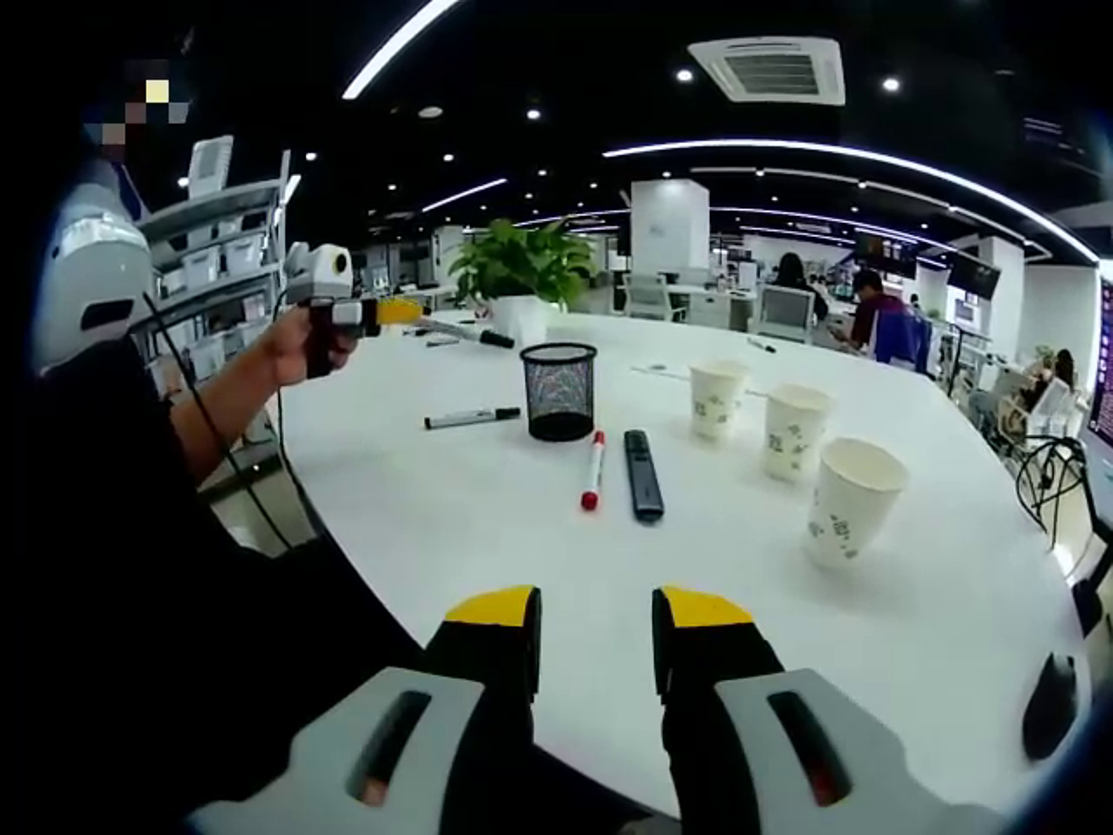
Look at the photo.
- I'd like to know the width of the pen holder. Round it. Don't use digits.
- seven centimetres
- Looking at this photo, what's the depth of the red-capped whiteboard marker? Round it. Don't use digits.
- thirty centimetres
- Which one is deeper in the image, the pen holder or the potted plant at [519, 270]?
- the potted plant
